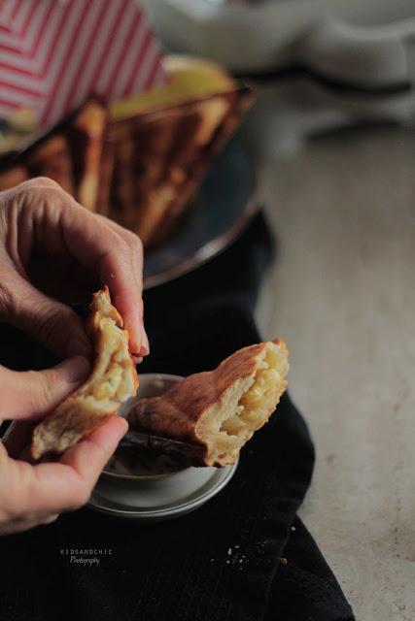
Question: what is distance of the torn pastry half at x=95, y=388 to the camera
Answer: 58.4 cm

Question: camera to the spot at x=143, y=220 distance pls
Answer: 86.3 cm

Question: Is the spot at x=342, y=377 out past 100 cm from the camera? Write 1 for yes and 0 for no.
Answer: 0

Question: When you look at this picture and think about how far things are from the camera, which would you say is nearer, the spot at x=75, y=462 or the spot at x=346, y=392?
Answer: the spot at x=75, y=462

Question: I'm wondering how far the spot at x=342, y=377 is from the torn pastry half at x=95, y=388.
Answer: 23.8 cm

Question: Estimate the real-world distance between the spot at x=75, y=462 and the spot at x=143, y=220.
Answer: 31.1 cm

